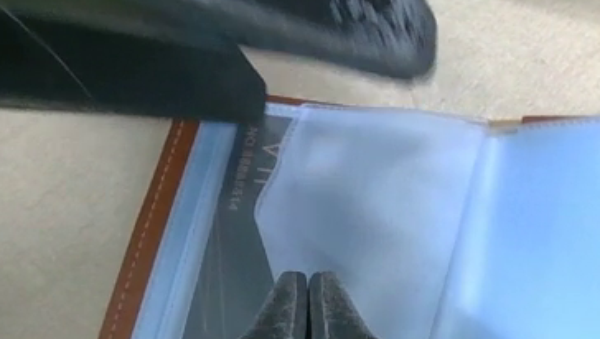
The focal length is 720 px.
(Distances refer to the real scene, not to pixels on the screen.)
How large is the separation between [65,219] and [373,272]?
0.319 feet

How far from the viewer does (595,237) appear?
0.523 feet

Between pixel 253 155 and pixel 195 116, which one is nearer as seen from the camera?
pixel 195 116

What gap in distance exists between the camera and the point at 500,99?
201 mm

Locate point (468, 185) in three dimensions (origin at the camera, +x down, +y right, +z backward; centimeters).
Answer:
(0.4, 4.4, -18.5)

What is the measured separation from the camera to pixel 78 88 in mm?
167

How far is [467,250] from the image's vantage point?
177 millimetres

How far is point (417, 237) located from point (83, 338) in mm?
98

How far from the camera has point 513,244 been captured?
0.563ft

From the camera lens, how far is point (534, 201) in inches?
6.80

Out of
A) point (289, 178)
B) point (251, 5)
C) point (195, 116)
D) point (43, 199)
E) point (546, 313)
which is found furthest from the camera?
point (43, 199)

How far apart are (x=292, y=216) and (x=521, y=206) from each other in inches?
2.38

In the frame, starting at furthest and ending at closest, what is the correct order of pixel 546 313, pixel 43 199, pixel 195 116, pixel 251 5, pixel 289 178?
pixel 43 199 > pixel 289 178 > pixel 195 116 > pixel 546 313 > pixel 251 5

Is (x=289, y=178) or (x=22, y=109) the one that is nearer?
(x=22, y=109)

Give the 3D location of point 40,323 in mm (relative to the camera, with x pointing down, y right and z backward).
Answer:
(45, -75, -206)

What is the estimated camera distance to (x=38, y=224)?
219mm

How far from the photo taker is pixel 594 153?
0.166 m

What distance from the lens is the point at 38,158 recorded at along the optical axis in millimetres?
229

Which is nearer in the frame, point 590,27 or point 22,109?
point 22,109

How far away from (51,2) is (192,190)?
0.382 feet

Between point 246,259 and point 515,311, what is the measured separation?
72mm

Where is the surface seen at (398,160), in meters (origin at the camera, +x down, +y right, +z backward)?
(-0.002, 0.027, -0.195)

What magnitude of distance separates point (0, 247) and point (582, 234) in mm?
167
